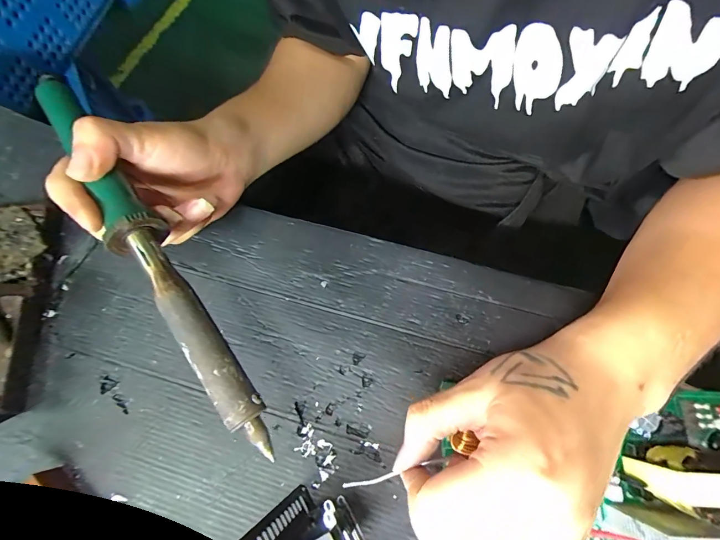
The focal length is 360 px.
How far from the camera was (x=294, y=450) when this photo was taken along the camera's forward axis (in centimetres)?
24.1

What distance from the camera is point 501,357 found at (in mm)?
193

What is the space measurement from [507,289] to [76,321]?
0.330 metres

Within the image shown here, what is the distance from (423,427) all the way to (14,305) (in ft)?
1.055

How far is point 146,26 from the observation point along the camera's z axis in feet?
4.178

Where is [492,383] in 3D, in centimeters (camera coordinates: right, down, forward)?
(6.6, 5.6, 17.7)

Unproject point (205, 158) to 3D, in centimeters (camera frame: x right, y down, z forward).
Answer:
(-10.7, -7.7, 24.8)

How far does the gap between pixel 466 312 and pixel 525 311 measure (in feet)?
0.138

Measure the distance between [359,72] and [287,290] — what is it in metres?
0.261

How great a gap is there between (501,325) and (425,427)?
0.115 m

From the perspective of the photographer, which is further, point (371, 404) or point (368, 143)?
point (368, 143)

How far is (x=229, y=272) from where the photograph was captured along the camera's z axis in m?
0.284

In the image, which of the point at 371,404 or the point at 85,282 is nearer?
the point at 371,404

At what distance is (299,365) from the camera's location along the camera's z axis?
25.9 centimetres

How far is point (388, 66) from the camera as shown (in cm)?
28.9

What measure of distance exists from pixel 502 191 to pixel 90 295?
38.6 centimetres

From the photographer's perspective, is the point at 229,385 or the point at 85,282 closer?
the point at 229,385

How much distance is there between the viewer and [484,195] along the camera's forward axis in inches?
14.87

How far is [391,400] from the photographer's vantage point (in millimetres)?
250

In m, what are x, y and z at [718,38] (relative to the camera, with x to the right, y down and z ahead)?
(0.170, -0.110, 0.169)

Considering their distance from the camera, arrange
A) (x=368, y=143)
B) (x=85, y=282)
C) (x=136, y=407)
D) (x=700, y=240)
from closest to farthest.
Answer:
(x=700, y=240) < (x=136, y=407) < (x=85, y=282) < (x=368, y=143)

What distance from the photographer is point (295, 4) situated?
0.301 metres

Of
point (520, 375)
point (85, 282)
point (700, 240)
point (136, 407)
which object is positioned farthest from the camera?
point (85, 282)
